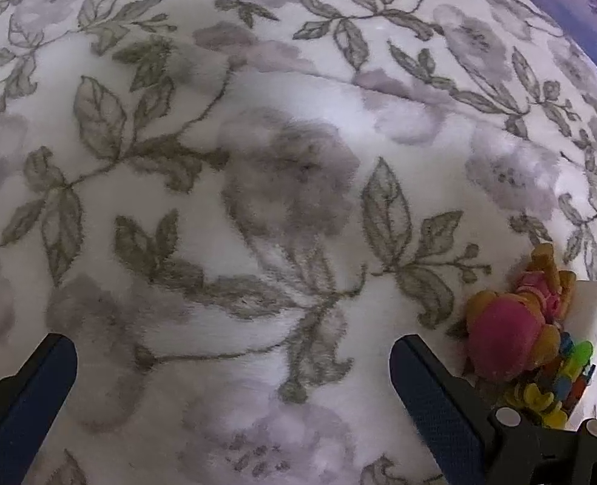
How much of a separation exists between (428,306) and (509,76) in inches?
7.06

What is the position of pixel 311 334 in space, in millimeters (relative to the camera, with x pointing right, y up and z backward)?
(6, -37, -148)

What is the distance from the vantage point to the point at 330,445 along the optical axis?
138mm

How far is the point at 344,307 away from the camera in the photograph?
6.01 inches

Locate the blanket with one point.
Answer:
[172,118]

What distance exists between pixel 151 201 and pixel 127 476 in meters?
0.118

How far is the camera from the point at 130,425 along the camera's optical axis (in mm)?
124

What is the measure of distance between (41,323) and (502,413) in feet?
0.540

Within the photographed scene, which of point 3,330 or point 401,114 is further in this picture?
point 401,114

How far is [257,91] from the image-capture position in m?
0.166

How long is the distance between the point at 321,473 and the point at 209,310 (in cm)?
8.4

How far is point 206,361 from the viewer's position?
0.449 feet

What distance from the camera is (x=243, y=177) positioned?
0.158m

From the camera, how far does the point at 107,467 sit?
117 mm

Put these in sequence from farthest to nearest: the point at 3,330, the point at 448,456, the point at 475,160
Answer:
the point at 475,160, the point at 3,330, the point at 448,456

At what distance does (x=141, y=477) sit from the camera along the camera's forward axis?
119 millimetres

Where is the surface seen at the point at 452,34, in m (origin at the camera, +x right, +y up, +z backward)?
(0.114, 0.141, -0.215)

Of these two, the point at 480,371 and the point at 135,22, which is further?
the point at 135,22
